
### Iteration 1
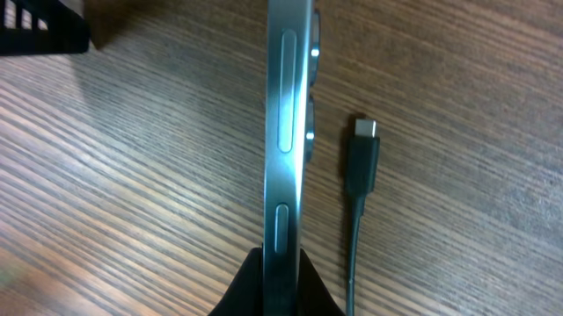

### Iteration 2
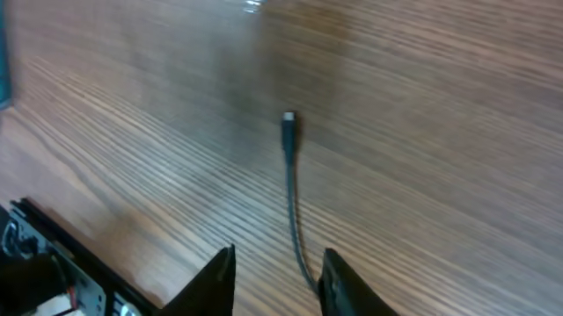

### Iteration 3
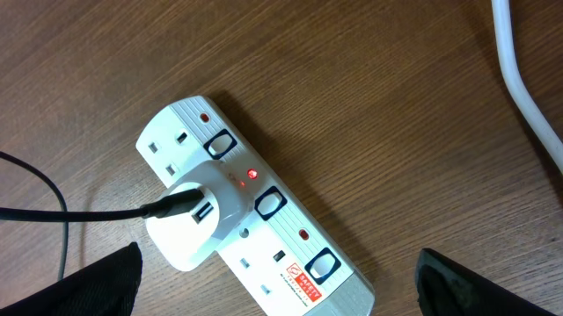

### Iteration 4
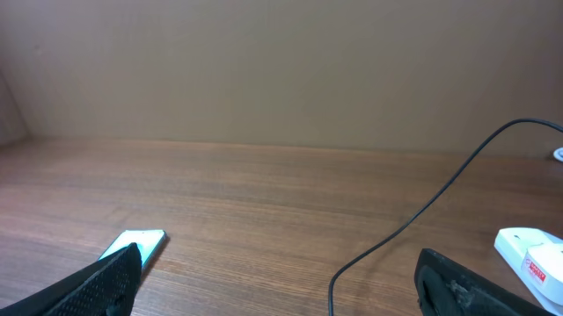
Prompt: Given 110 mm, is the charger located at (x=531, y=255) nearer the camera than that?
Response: no

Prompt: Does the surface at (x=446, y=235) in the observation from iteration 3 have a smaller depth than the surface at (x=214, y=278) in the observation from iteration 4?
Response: yes

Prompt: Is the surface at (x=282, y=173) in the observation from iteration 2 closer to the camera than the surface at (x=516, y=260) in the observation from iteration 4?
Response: yes

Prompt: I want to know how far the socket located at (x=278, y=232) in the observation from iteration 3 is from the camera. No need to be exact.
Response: around 191 mm

